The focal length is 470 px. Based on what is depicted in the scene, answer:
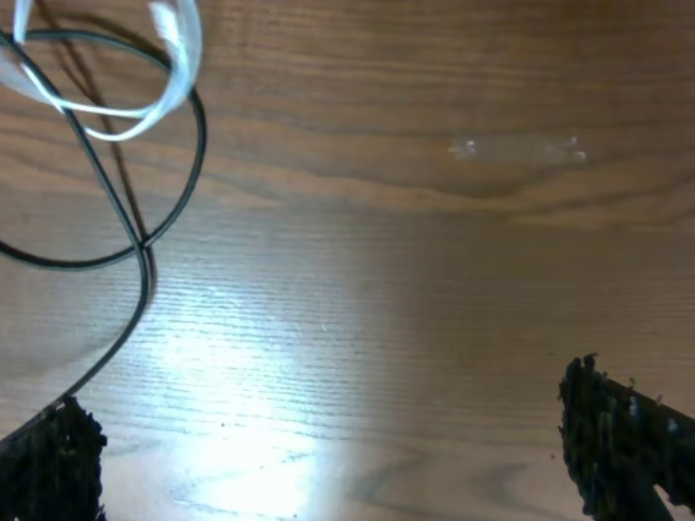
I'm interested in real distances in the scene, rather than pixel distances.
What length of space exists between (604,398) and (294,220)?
22.6cm

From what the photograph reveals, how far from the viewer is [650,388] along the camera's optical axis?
0.350 metres

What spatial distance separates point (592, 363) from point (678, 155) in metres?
0.145

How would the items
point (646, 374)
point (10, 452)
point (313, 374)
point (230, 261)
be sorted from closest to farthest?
point (10, 452), point (230, 261), point (313, 374), point (646, 374)

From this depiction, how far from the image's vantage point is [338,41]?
265 mm

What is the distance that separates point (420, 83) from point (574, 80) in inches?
3.56

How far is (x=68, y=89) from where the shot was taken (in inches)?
10.16

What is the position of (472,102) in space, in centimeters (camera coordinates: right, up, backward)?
(7.3, 9.3, -28.2)

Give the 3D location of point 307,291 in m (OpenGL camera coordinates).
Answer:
(-0.027, -0.020, -0.307)

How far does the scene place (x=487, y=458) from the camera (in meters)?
0.356

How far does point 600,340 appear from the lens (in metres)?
0.335

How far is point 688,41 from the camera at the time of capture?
283mm

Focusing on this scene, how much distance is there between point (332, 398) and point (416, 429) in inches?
2.61

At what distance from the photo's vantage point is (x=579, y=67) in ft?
0.925

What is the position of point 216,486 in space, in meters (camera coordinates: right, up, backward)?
(-0.099, -0.170, -0.345)

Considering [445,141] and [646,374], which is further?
[646,374]

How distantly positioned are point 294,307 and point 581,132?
207 millimetres

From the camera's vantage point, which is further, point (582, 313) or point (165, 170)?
point (582, 313)

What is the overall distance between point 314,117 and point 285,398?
190 mm

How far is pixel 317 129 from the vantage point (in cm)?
27.8

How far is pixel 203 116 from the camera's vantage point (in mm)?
269

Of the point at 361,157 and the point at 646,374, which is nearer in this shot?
the point at 361,157

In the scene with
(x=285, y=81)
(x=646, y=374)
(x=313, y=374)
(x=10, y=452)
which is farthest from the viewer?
(x=646, y=374)
